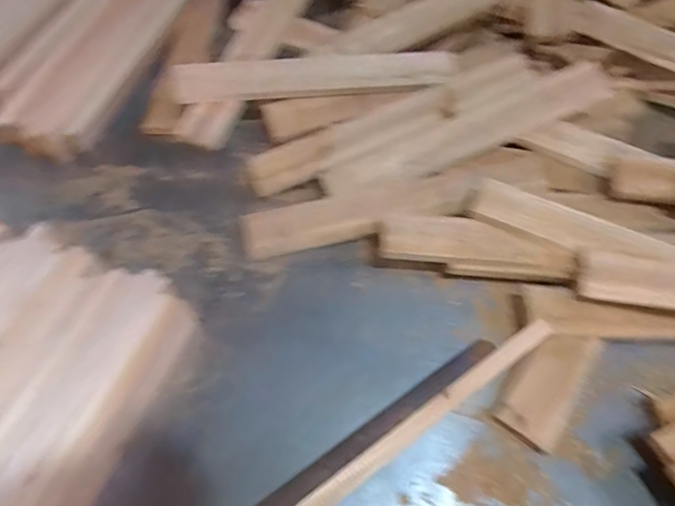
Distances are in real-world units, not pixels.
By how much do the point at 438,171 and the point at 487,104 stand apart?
0.138 meters

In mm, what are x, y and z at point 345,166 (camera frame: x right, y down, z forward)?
(13, -142, 743)

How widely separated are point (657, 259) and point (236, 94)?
68.1 centimetres

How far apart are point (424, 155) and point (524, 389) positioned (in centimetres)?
38.8

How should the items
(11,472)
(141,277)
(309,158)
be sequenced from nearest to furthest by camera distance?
1. (11,472)
2. (141,277)
3. (309,158)

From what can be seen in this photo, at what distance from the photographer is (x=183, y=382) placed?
59.9 centimetres

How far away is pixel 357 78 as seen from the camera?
78.6 cm

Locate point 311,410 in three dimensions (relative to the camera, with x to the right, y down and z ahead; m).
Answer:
(-0.033, 0.203, 0.582)

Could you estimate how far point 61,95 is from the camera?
32.85 inches

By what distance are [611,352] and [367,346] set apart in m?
0.356

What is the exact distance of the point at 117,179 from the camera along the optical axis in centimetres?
81.4

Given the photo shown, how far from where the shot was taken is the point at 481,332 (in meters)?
0.631

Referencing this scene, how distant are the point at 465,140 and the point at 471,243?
0.189 metres

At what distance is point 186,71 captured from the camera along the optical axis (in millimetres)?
772

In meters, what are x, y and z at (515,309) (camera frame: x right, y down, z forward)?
(0.251, 0.079, 0.639)

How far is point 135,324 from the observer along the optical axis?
564 mm

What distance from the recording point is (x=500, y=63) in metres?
0.794

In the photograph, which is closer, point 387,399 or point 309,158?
point 387,399

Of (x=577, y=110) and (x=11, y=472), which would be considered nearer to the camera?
(x=11, y=472)

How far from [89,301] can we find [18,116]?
17.86 inches

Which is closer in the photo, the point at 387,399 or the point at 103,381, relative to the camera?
the point at 103,381

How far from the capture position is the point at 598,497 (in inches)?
20.66

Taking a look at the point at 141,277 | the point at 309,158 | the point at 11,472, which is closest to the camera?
the point at 11,472
